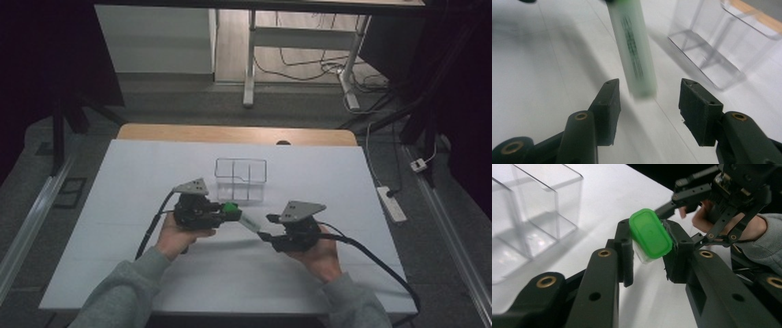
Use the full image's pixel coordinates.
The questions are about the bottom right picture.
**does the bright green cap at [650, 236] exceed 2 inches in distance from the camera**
Yes

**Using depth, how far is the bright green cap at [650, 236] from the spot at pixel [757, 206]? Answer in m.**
0.151 meters

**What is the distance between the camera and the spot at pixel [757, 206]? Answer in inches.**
6.3 inches

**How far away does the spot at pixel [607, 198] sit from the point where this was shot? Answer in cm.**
32.1 centimeters

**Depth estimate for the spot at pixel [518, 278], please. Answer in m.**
0.162 meters

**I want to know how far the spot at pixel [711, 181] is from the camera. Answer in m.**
0.190 meters

